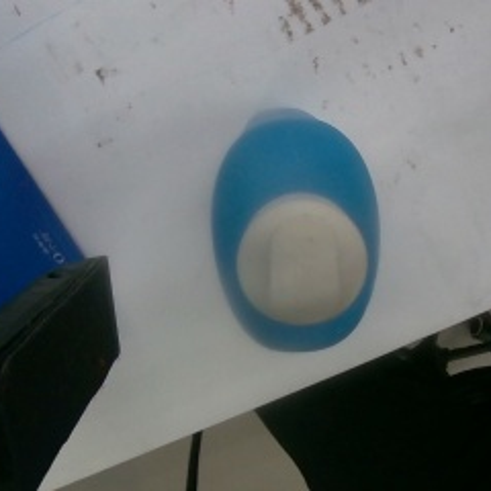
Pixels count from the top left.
Q: The white cap at (303, 256) width?
A: approx. 31 millimeters
